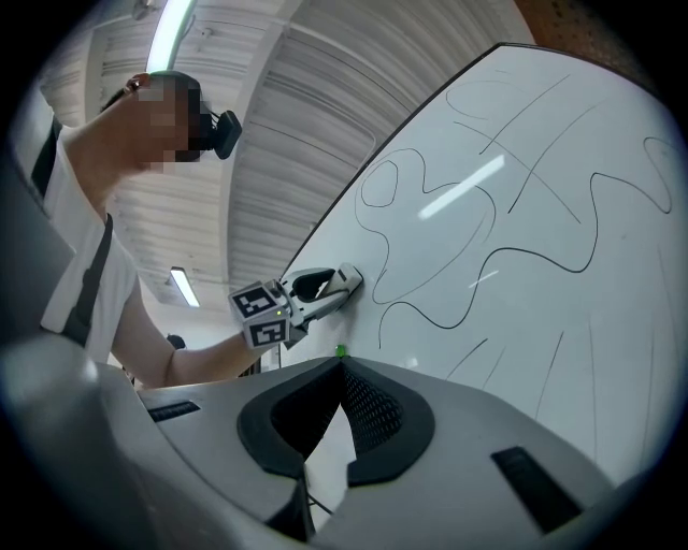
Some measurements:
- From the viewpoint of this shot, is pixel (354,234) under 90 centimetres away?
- yes
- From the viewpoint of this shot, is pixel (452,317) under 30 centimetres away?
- yes
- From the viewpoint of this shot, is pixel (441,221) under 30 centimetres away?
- yes
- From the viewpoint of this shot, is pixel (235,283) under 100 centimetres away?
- no
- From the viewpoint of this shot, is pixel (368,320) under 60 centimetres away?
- yes
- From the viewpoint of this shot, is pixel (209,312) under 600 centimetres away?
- yes
